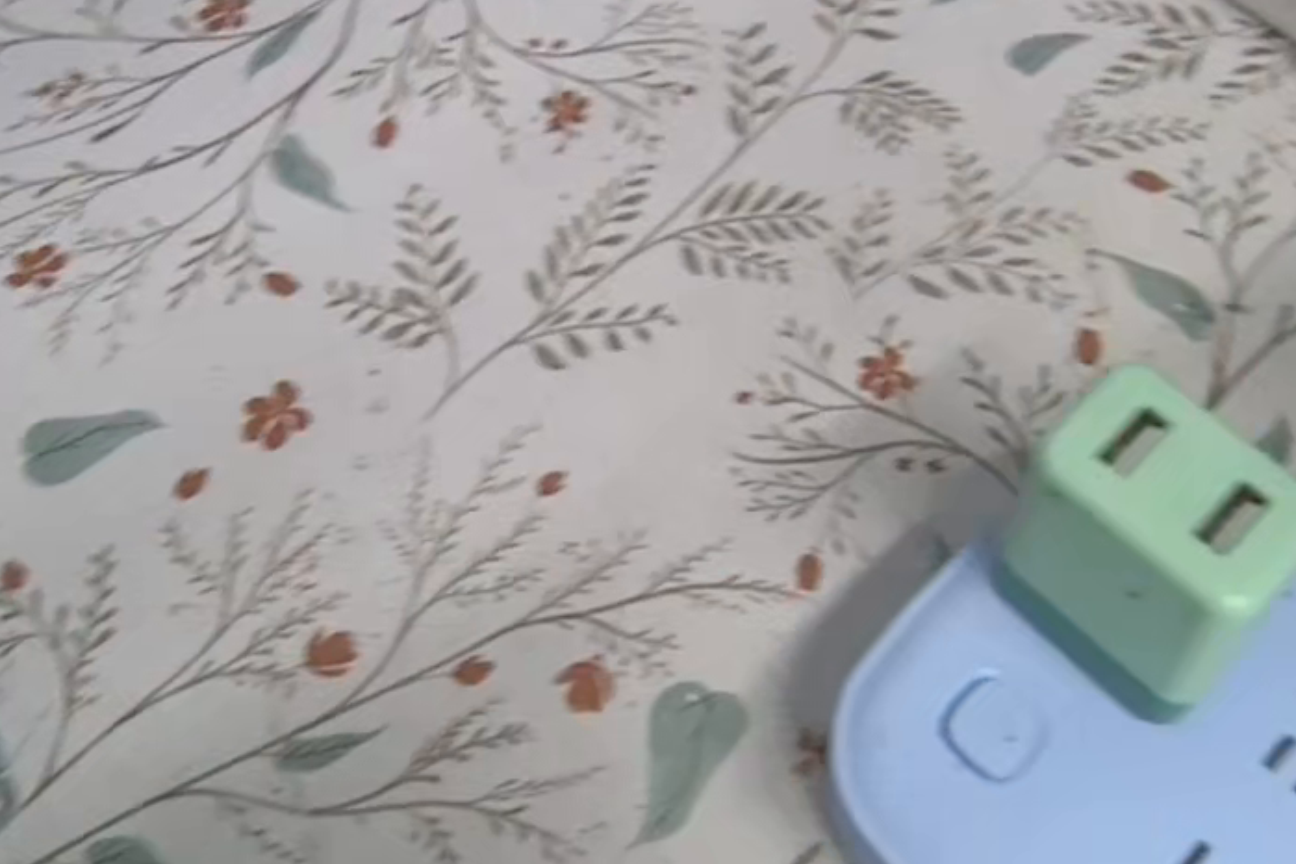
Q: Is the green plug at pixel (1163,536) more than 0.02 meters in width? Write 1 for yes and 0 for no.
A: 1
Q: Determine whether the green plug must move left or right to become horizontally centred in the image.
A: left
